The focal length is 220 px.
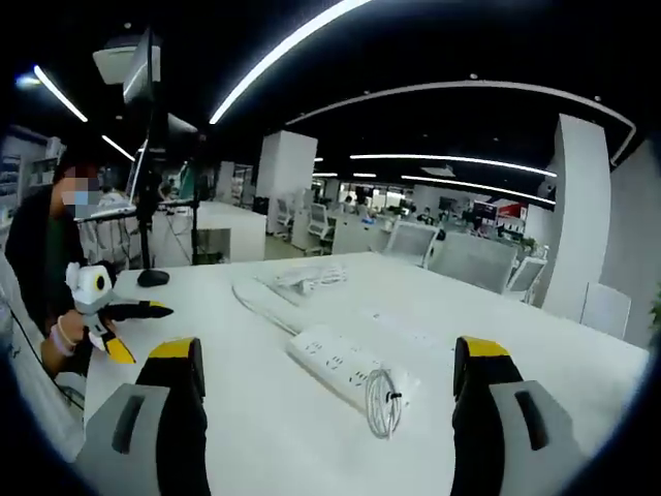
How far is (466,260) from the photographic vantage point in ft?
3.188

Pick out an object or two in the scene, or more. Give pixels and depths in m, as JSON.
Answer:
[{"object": "power strip", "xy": [345, 364], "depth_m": 0.291}]

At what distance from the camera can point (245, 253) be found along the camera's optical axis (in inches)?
86.19

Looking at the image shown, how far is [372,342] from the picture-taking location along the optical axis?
1.302ft

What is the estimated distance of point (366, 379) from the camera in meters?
0.259

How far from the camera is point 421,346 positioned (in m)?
0.391

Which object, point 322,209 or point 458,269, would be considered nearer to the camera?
point 458,269

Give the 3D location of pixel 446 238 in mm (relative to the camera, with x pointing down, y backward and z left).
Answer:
(-55, -1104, -660)

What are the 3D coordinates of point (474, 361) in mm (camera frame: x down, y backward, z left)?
(50, -71, -64)

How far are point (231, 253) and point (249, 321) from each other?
1.886 meters

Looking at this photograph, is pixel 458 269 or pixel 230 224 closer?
pixel 458 269

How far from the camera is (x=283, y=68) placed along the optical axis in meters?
2.204

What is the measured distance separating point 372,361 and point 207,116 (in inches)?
199.64

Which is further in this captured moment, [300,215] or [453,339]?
[300,215]

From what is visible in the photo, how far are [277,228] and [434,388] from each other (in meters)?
4.625

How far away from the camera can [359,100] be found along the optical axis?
109.22 inches

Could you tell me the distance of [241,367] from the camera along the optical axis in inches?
10.96

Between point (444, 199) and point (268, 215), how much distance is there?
3.841 m
